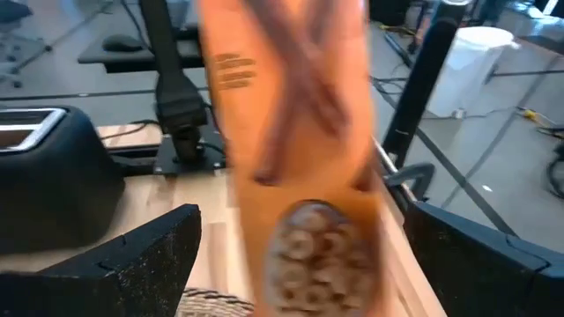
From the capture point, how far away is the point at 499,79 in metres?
2.948

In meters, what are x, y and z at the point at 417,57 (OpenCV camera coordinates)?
(0.630, -0.471, 1.291)

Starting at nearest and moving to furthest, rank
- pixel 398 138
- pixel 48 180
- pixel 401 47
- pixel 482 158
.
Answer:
pixel 48 180
pixel 398 138
pixel 482 158
pixel 401 47

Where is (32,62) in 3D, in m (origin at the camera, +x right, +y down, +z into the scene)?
(-2.621, -1.030, 2.965)

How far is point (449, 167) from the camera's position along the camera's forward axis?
73.80 inches

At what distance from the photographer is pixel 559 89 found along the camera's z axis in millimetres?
2792

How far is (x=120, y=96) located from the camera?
2.504 m

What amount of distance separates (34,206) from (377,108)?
8.096ft

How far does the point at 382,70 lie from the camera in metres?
3.090

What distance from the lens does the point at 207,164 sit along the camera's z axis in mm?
542

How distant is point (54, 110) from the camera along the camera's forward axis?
1.256 ft

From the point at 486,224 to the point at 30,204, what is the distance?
1.865m

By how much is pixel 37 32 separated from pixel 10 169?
4.633 meters

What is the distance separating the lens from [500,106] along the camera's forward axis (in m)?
2.521

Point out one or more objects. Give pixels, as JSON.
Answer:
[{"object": "box", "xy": [295, 167]}]

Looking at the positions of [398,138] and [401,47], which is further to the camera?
[401,47]

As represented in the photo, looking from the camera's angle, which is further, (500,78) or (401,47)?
(401,47)

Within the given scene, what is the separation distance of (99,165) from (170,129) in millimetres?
123
